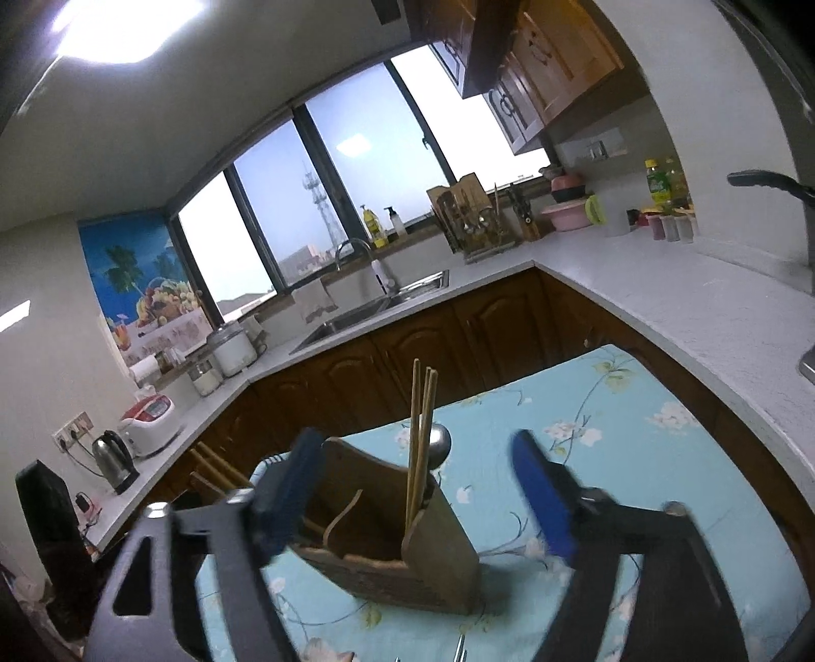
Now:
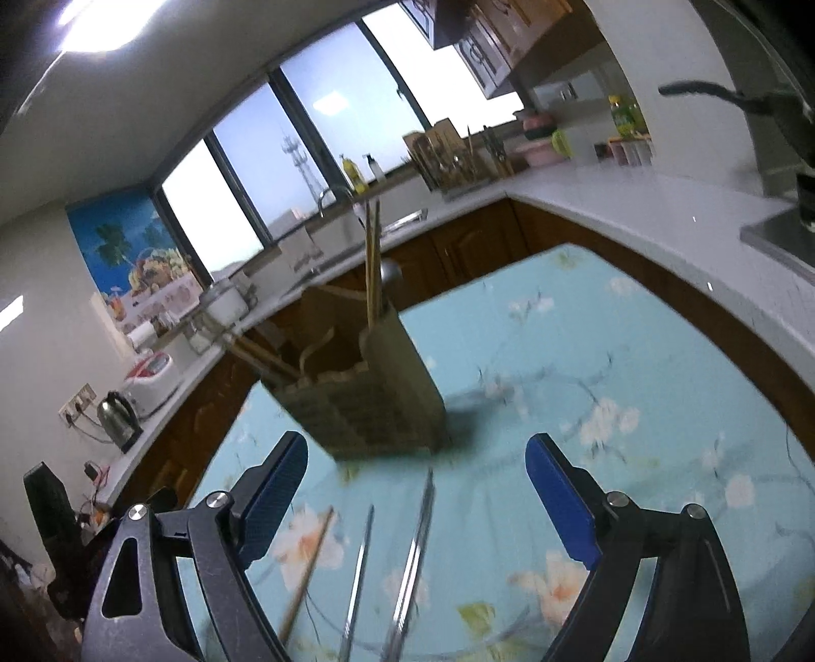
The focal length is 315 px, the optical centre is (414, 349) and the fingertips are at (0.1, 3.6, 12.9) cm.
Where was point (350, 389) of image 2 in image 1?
[384, 574]
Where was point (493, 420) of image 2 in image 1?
[532, 585]
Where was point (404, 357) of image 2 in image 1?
[447, 545]
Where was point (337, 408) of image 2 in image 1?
[364, 576]
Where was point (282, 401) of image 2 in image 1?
[299, 551]
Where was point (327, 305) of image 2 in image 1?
[353, 461]
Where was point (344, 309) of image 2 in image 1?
[373, 471]
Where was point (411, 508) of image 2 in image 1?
out of view
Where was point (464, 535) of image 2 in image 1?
out of view
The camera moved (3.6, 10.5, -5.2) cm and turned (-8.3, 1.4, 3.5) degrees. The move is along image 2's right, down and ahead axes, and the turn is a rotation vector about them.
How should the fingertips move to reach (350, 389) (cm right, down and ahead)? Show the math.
Match in image 1: (384, 574)
Lens distortion: too large to triangulate
Depth ≈ 26.5 cm
Right of the camera = (x − centre x) × depth ÷ focal length = (350 − 414) × 26.5 ÷ 315 = -5.4 cm
Down from the camera = (y − centre y) × depth ÷ focal length = (389 − 349) × 26.5 ÷ 315 = 3.4 cm
Offset = (right, down, depth) − fingertips = (-5.4, 3.4, 26.5) − (0.1, 3.6, 12.9) = (-5.5, -0.2, 13.6) cm
Between the fingers? no
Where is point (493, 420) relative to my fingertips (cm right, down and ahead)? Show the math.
Match in image 1: (532, 585)
Lens distortion: too large to triangulate
Depth ≈ 29.1 cm
Right of the camera ≈ 7.6 cm
Down from the camera ≈ 6.8 cm
Offset = (right, down, depth) − fingertips = (7.6, 6.8, 29.1) − (0.1, 3.6, 12.9) = (7.5, 3.2, 16.2) cm
Between the fingers? no
